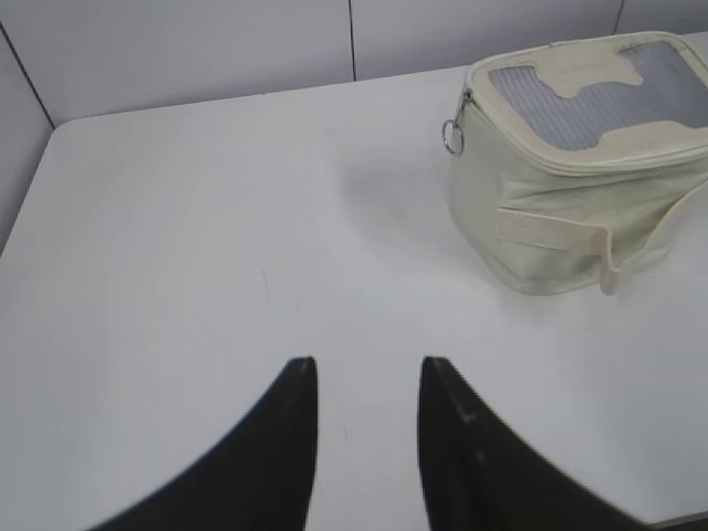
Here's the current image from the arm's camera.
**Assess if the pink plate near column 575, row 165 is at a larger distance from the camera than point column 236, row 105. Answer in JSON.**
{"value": null}

**Report the point-to-point distance between point column 561, row 91 and point column 633, row 322. (Unit: centimetres) No need to be exact. Answer in JSON.**
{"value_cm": 19}

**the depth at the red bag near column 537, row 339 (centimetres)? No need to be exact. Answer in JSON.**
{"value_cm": null}

**How much distance separates the camera from the bag near column 553, row 228 (centimetres)? No need to be exact. Answer in JSON.**
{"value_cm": 39}

